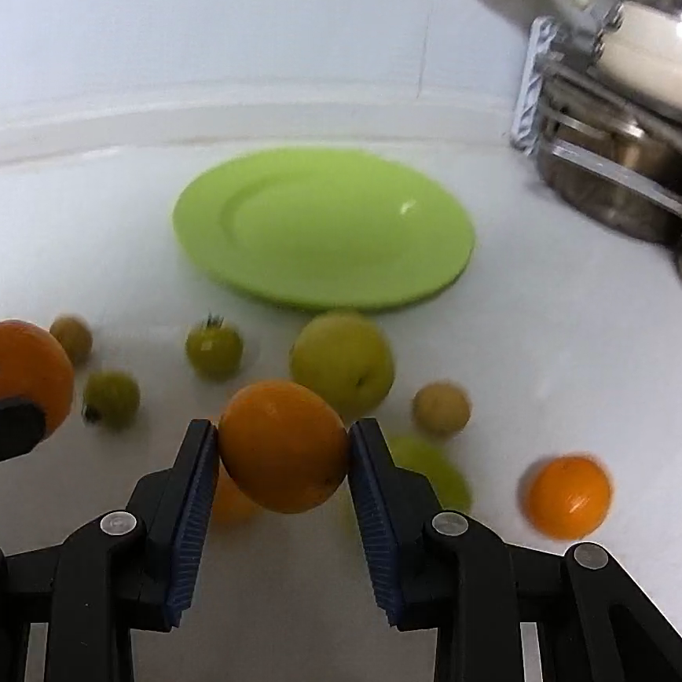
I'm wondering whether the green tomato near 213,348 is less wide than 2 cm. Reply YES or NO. NO
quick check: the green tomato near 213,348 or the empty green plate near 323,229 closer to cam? the green tomato
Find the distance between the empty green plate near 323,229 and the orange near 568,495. 25.4 cm
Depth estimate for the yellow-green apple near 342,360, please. 21.3 cm
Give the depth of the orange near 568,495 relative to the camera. 16.4 cm
